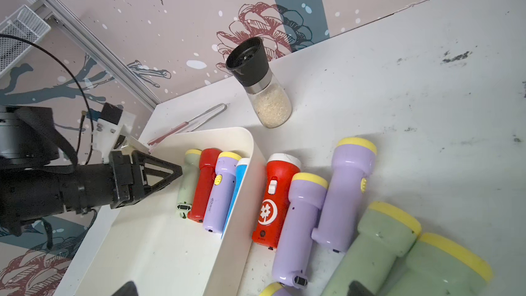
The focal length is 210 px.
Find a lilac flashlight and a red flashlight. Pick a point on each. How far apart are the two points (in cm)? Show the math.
Lilac flashlight: pixel (354, 156), depth ≈ 23.5 cm
Red flashlight: pixel (210, 154), depth ≈ 37.5 cm
Difference across the image ≈ 18.4 cm
Depth difference = 37.5 - 23.5 = 14.0 cm
Straight-line distance = sqrt(difference across the image^2 + depth difference^2) = sqrt(18.4^2 + 14.0^2) = 23.1 cm
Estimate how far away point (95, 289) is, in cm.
33.9
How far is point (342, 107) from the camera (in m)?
0.328
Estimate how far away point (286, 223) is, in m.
0.246
